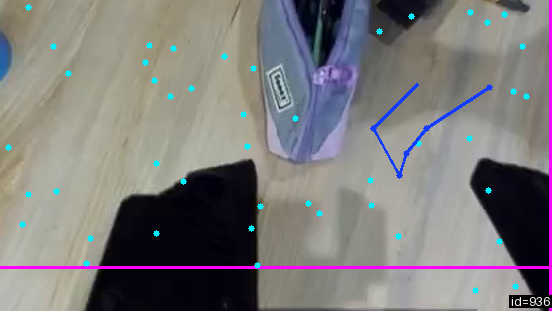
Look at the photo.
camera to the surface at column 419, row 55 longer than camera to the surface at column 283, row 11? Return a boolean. True
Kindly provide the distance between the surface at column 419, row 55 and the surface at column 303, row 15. About 13.2 centimeters
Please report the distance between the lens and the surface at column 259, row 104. About 48.9 centimeters
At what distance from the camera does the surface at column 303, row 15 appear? About 47.3 centimeters
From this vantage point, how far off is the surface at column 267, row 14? About 43.4 centimeters
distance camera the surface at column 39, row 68 About 48.1 centimeters
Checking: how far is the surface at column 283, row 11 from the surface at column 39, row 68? About 25.8 centimeters
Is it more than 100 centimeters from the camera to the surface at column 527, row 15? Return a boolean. False
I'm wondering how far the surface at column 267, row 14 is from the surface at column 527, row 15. About 29.2 centimeters
